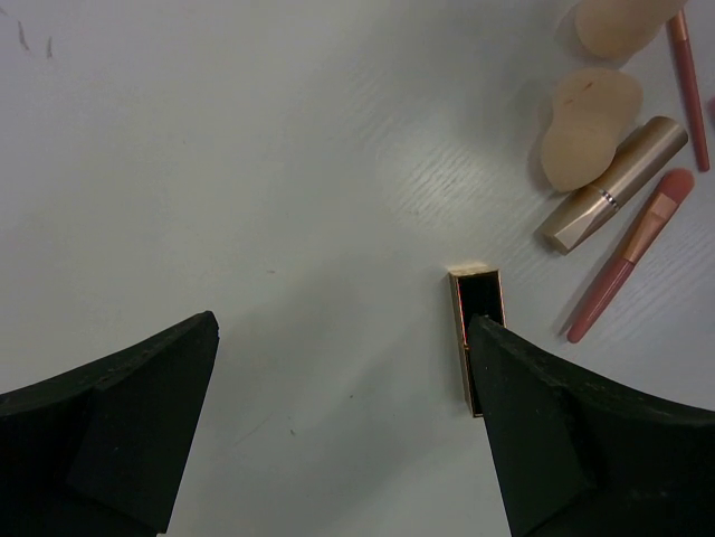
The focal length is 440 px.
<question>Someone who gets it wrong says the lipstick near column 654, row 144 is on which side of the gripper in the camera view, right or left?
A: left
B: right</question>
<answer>A: left</answer>
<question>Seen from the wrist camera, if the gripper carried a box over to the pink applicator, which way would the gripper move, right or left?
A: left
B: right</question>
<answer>B: right</answer>
